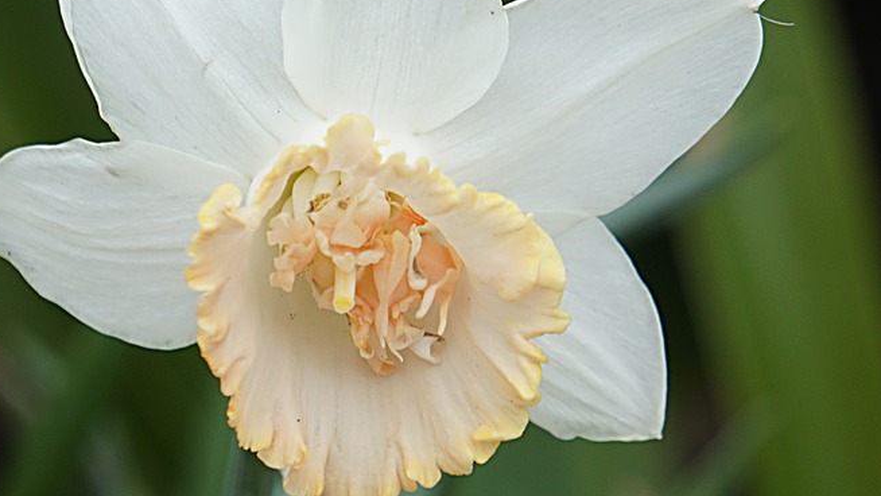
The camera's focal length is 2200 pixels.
How far is the flower center from where the picture was taken? Measure in centimetres. Round it. Tell me briefly. 24 centimetres, roughly.
